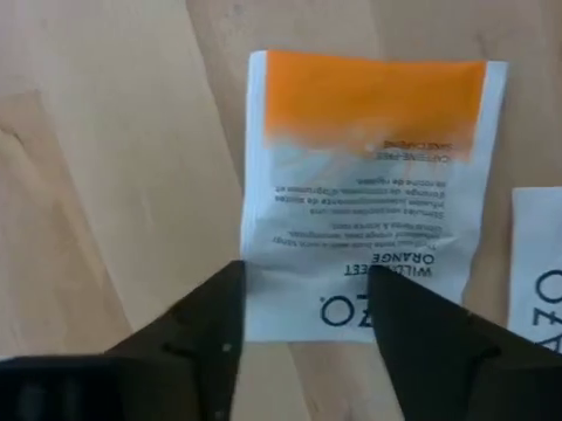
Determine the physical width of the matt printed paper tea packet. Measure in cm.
Around 6.6 centimeters.
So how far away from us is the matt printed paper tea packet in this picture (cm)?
Around 10.1 centimeters.
